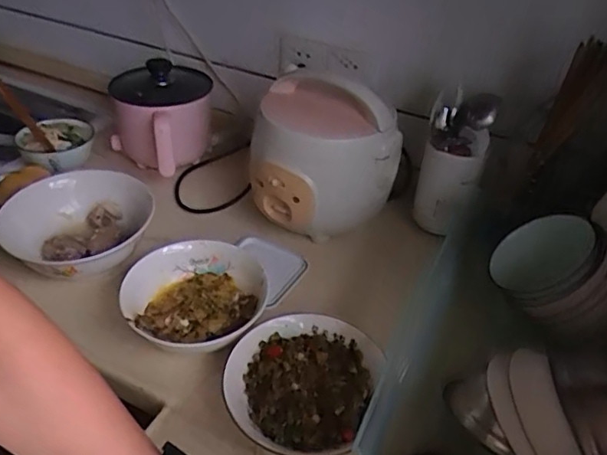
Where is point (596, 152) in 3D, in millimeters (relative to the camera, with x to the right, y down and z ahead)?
(359, -92, 659)

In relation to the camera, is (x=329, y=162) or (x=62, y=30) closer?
(x=329, y=162)

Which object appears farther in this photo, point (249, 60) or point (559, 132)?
point (249, 60)

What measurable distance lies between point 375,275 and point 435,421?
295mm

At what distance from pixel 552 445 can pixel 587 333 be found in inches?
6.42

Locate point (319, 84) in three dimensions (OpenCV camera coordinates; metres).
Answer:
(0.023, -0.211, 0.799)

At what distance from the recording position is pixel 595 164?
678mm

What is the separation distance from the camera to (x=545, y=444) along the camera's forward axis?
0.482m

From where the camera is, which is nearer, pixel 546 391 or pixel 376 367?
pixel 546 391

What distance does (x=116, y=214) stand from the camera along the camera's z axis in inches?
31.36

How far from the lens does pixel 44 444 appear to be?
0.335m

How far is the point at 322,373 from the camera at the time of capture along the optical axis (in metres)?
0.562

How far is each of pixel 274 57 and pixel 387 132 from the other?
17.16 inches

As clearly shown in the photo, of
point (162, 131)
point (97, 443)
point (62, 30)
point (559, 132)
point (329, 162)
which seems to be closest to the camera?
point (97, 443)

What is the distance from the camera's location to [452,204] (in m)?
0.845

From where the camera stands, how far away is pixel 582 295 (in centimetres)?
56.0

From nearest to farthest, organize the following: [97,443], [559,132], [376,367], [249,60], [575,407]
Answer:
1. [97,443]
2. [575,407]
3. [376,367]
4. [559,132]
5. [249,60]

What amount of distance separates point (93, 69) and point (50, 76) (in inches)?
5.15

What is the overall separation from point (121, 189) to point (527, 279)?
575mm

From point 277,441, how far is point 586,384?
29.4 cm

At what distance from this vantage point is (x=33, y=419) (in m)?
0.333

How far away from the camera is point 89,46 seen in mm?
1327

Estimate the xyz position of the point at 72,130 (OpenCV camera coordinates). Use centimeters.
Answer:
(-40.4, -17.0, 94.8)
